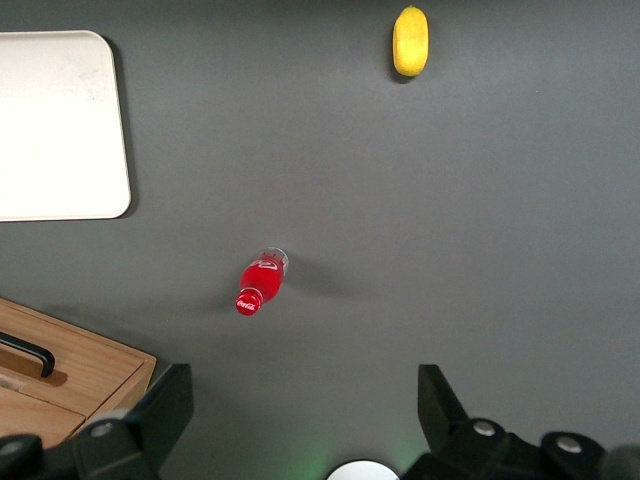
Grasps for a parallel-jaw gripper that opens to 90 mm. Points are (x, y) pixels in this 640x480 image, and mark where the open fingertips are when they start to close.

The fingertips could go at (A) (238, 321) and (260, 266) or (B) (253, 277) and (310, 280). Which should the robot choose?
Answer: A

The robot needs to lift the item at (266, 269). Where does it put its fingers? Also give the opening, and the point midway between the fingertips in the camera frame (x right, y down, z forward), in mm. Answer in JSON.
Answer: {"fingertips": [[238, 273], [273, 312]], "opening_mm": 63, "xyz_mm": [-82, 63, 464]}

